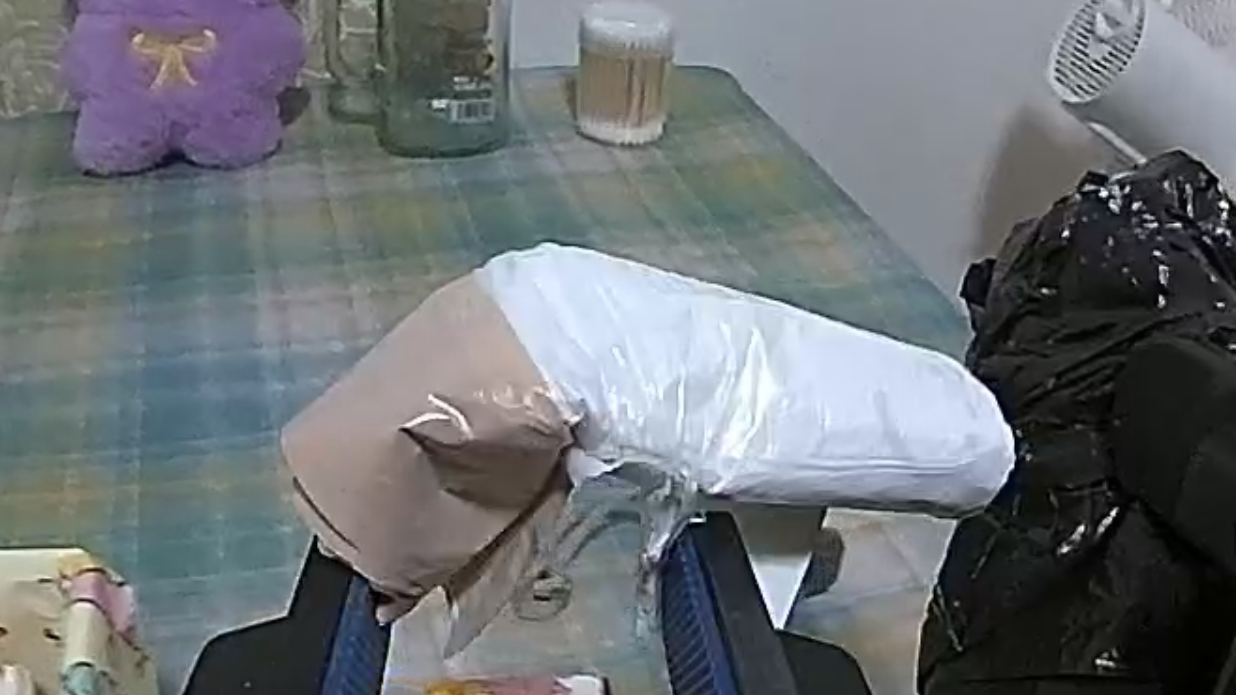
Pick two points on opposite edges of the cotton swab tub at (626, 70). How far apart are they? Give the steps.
Actual span ≈ 8.3 cm
Opposite edges: (617, 146), (629, 3)
Span in the image = sqrt((629 - 617)^2 + (146 - 3)^2) = 144 px
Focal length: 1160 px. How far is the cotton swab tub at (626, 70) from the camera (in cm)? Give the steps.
Distance from the camera = focal length * actual span / span in the image = 1160 * 8.3 / 144 = 66.9 cm
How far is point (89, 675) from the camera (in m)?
0.215
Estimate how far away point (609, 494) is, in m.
0.114
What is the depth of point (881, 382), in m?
0.121
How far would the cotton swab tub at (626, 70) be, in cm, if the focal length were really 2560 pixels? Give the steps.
Distance from the camera = focal length * actual span / span in the image = 2560 * 8.3 / 144 = 147.6 cm
